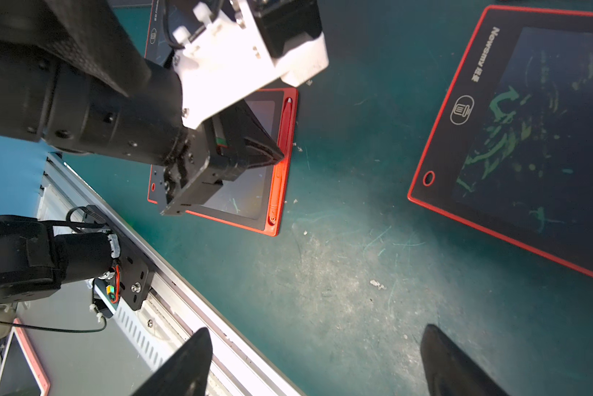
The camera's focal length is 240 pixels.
| fingertip-to-tablet at (253,223) distance | 0.189 m |
